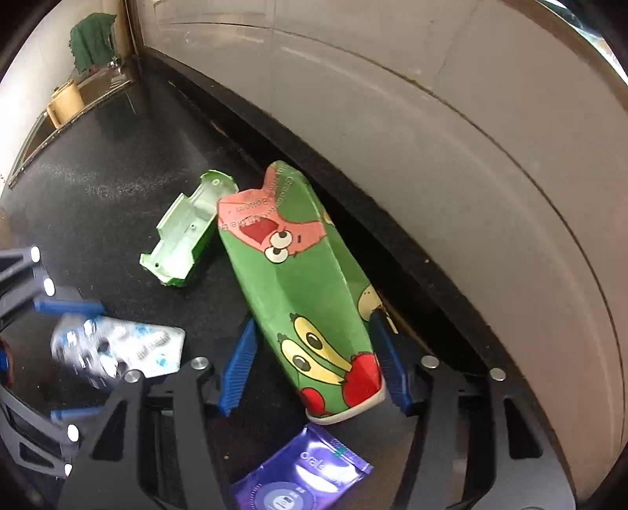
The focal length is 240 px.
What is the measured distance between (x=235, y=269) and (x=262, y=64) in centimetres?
14.6

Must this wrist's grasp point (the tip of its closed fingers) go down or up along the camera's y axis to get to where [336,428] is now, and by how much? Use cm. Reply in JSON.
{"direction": "down", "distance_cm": 5.8}

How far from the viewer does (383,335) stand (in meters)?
0.08

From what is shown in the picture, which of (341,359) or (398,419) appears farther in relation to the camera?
(398,419)

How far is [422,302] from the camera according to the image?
127mm

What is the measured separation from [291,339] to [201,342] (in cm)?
6.6

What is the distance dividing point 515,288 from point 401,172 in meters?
0.08

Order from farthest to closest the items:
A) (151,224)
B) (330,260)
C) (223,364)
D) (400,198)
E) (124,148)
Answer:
(124,148) → (151,224) → (400,198) → (330,260) → (223,364)

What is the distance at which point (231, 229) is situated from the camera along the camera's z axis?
0.11 meters

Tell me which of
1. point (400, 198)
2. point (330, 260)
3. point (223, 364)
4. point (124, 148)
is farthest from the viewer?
point (124, 148)

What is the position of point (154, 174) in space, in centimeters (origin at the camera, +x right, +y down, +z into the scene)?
(-14.4, -7.4, 17.1)

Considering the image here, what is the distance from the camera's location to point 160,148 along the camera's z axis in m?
0.19

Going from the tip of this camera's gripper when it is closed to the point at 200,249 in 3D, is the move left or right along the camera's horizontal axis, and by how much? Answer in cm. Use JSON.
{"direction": "left", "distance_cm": 6.6}

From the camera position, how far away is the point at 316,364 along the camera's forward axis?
8.8cm

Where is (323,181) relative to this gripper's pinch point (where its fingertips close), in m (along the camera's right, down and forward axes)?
(0.004, -0.081, 0.008)

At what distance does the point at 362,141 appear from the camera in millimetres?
114

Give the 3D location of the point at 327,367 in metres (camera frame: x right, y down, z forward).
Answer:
(0.005, 0.044, 0.089)

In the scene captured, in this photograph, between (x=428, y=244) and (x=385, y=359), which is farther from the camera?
(x=428, y=244)

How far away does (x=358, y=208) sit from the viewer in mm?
130

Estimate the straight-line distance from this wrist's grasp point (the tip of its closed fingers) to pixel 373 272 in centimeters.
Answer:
4.5

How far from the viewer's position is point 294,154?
14.6 cm

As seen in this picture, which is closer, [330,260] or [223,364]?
[223,364]

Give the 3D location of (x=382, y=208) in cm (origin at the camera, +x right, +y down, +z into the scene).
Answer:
(3.8, -2.7, 13.0)

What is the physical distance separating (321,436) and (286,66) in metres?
0.22

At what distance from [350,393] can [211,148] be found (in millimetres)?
217

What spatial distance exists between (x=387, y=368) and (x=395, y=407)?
6.4 centimetres

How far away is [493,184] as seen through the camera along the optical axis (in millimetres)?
72
